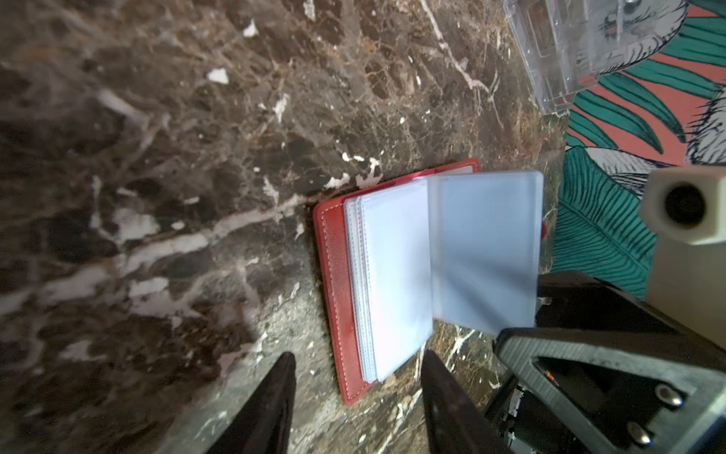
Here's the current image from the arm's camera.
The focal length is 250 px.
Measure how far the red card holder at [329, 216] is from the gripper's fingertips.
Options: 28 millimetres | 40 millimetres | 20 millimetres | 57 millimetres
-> 57 millimetres
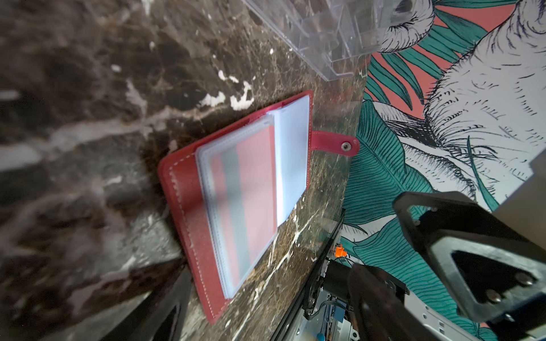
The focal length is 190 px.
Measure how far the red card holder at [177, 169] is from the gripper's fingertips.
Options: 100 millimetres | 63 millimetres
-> 63 millimetres
